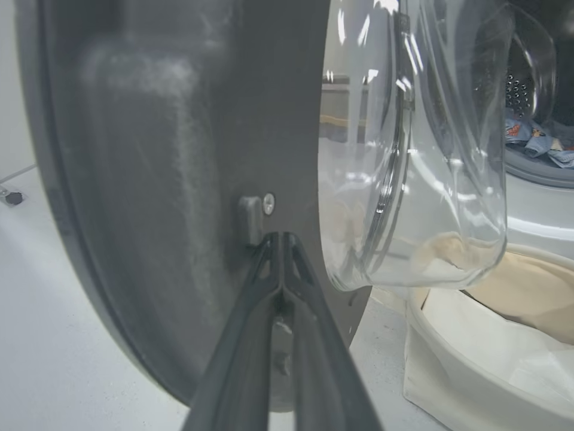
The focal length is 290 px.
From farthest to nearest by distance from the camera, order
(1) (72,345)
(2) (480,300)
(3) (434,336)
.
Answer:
(1) (72,345)
(2) (480,300)
(3) (434,336)

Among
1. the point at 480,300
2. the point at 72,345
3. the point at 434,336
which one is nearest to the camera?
the point at 434,336

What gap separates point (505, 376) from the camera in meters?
0.450

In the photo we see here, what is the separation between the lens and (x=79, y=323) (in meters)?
0.749

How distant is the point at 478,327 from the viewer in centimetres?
50.0

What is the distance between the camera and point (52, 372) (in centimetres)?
65.4

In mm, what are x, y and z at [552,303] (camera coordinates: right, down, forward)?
(431, 144, 463)

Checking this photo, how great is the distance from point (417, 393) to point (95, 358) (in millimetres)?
675

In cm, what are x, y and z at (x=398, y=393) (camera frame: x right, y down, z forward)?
(19.7, 31.6, 52.0)

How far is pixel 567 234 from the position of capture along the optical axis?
43.0 centimetres

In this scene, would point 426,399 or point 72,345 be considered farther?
point 72,345

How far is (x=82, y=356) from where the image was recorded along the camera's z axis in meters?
0.678

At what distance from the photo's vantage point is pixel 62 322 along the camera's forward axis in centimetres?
75.5

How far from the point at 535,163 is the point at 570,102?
325 millimetres

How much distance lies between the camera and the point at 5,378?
2.157 feet

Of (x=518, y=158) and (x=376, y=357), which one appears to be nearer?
(x=518, y=158)

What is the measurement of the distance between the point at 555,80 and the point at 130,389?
1095mm

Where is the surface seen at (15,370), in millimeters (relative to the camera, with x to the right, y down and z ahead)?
(-636, 364, 669)

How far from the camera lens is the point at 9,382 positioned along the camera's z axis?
0.648 metres

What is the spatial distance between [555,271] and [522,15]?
515mm

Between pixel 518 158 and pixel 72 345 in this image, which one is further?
pixel 72 345

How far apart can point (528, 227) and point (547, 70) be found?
1.260 ft

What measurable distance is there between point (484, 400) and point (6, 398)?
91.4cm
